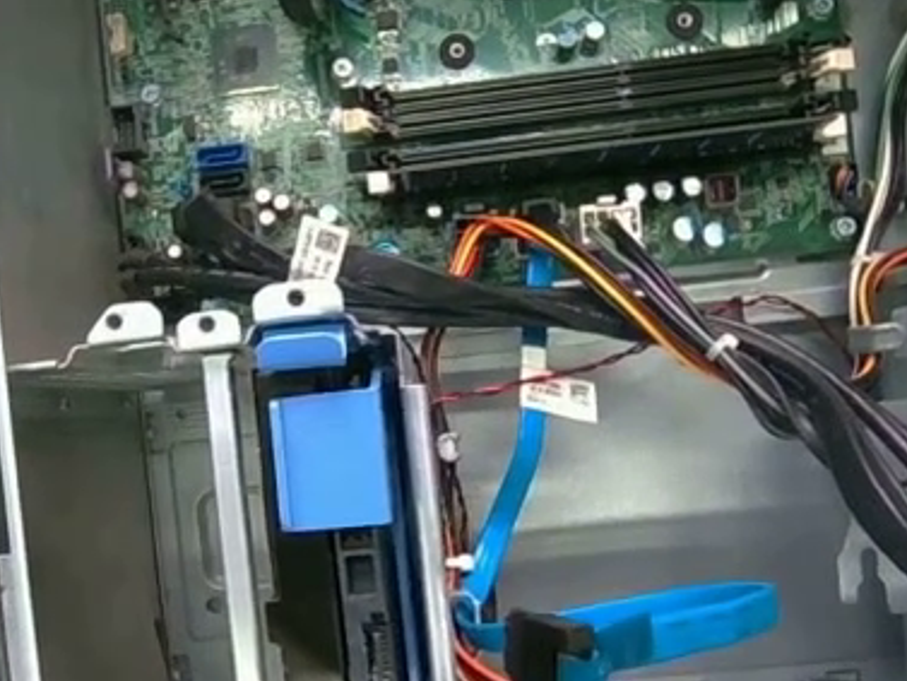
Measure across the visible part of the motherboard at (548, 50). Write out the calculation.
Actual size: about 24.1 cm
Edges: (107, 50), (848, 50)
Size in the image = 848 - 107 = 741 px
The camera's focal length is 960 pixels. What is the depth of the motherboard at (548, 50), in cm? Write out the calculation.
Depth = focal length * actual size / size in the image = 960 * 24.1 / 741 = 31.2 cm
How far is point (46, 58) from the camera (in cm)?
27.4
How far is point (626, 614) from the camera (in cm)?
20.8
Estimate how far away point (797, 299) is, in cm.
31.9
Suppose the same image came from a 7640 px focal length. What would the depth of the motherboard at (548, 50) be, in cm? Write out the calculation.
Depth = focal length * actual size / size in the image = 7640 * 24.1 / 741 = 248.5 cm
